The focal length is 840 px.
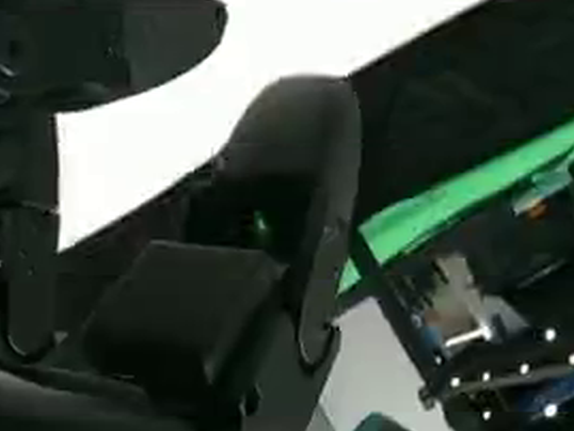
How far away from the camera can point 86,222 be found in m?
0.553

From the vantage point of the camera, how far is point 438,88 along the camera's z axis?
0.933 meters

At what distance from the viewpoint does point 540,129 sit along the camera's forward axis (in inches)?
37.13

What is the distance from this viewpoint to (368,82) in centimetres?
91.2

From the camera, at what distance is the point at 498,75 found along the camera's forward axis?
95.4 cm

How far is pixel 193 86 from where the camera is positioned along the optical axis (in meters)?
0.434

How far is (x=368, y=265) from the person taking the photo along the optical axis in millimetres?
860

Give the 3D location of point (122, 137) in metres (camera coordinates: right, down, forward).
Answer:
(-0.088, -0.042, 0.440)

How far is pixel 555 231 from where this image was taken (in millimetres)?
3368

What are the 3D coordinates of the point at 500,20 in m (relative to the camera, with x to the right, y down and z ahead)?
(0.240, -0.222, 0.976)

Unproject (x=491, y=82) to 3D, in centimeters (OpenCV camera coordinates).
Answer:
(22.4, -14.8, 95.0)

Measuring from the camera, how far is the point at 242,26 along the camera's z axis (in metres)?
0.397
